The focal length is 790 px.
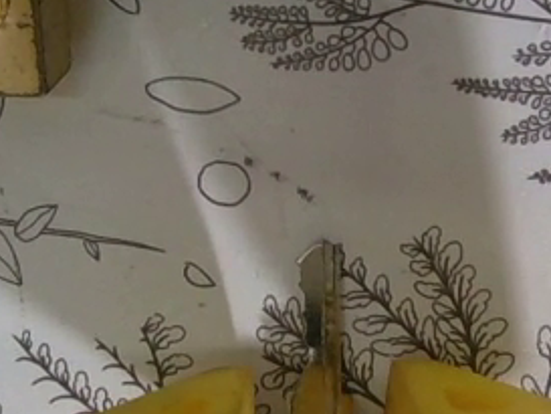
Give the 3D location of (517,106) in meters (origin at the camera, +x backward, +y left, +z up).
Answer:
(-0.089, -0.028, 0.012)

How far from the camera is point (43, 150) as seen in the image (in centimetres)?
9.9

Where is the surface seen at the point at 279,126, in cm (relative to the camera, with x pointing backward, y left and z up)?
(-9.3, -0.1, 1.0)

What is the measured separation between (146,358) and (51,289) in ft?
0.05

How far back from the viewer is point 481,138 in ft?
0.29

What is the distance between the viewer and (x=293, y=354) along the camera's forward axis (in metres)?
0.10

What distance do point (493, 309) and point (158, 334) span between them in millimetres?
40

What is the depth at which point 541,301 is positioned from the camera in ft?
0.30

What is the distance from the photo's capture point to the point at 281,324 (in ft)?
0.32

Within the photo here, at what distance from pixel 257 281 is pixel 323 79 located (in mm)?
25

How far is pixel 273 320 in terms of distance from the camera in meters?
0.10

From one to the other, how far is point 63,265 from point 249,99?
0.03 m

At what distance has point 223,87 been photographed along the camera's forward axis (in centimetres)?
9.4

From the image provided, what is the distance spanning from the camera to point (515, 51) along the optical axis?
0.287 ft

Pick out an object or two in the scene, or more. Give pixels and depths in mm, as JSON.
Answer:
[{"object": "key", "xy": [315, 352], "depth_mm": 97}]
